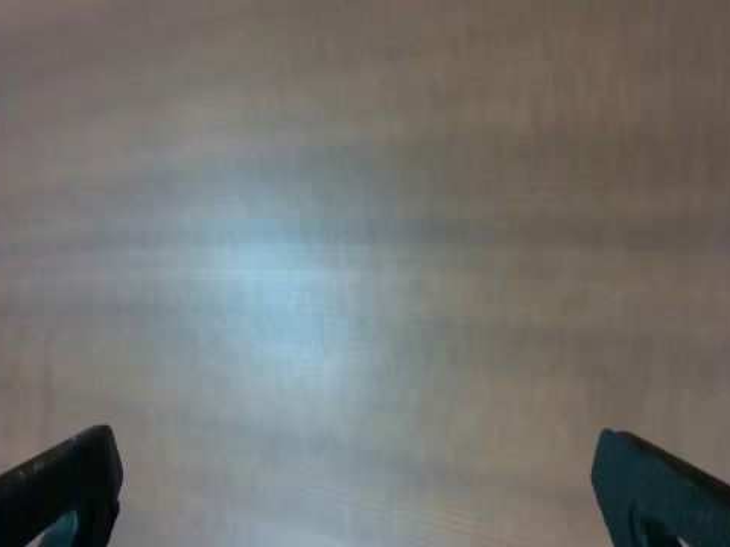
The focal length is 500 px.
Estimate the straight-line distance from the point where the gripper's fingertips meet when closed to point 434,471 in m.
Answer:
0.13

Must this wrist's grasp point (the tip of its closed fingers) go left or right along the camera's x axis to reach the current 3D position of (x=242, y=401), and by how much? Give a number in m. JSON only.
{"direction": "left", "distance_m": 0.064}

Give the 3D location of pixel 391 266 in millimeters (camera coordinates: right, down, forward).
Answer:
(13, -3, 231)

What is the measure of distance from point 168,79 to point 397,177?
18.1 cm

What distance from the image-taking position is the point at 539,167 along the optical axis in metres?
0.21

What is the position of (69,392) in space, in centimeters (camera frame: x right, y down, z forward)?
(-19.1, 7.7, 31.8)

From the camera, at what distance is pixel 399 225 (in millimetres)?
232

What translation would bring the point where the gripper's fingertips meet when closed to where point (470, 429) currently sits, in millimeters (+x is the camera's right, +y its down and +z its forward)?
(44, 31, 111)

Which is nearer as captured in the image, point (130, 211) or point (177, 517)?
point (177, 517)

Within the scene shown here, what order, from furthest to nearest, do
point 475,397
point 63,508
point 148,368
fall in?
point 148,368
point 475,397
point 63,508

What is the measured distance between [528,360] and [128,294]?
23.9 centimetres

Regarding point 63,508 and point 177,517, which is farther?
point 177,517

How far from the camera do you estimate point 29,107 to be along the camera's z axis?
15.05 inches

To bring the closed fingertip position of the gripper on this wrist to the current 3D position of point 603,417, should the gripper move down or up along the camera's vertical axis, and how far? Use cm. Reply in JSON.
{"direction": "down", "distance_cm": 2.0}

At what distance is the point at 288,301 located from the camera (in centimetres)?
25.4

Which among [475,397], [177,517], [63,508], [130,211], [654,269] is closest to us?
[63,508]

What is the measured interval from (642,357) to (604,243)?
0.149ft

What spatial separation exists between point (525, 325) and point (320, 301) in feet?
0.32

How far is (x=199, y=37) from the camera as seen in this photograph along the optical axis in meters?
0.31

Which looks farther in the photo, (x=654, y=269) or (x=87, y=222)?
(x=87, y=222)

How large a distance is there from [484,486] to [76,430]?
25.6cm

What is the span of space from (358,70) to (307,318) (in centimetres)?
13.0

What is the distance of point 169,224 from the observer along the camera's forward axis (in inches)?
11.73

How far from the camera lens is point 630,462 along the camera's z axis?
8.4cm

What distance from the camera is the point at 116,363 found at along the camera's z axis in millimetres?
302

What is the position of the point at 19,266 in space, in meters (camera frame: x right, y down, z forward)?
(-0.254, -0.005, 0.361)

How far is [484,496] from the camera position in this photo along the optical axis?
20.0 cm
